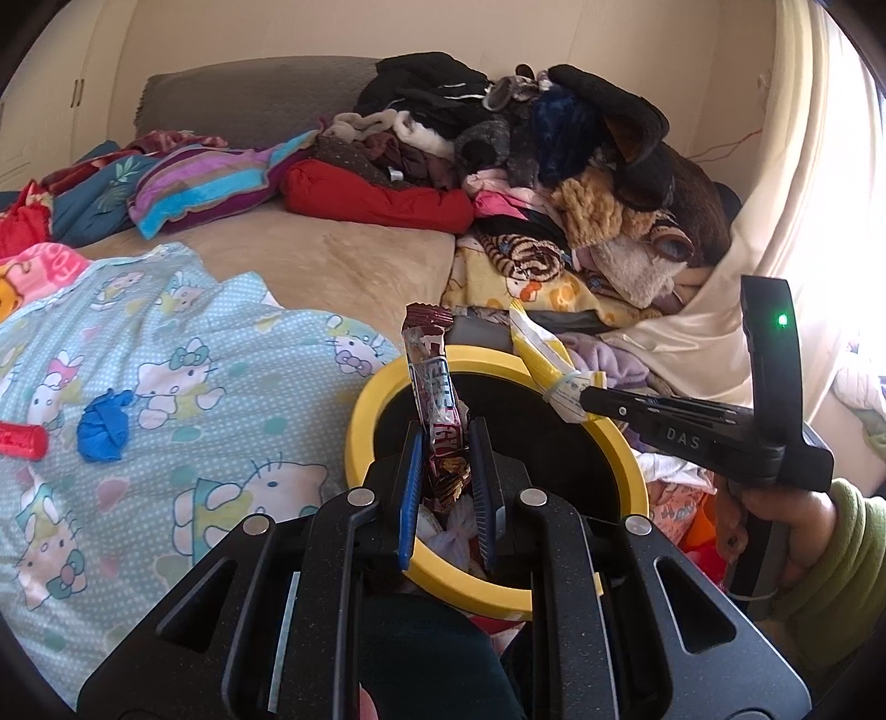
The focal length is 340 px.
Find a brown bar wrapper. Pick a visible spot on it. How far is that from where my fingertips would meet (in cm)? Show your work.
Where the fingertips would meet: at (441, 442), depth ≈ 13.1 cm
Brown bar wrapper: at (441, 411), depth ≈ 11.6 cm
Ahead = object depth - fingertip depth = 11.6 - 13.1 = -1.5 cm
Right of the fingertips ≈ 0.0 cm
Down from the fingertips ≈ -1.5 cm
Total distance = √(ahead² + right² + down²) = √((-1.5)² + 0.0² + (-1.5)²) = 2.1 cm
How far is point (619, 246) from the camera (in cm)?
78.1
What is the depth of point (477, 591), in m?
0.157
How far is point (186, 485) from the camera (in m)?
0.178
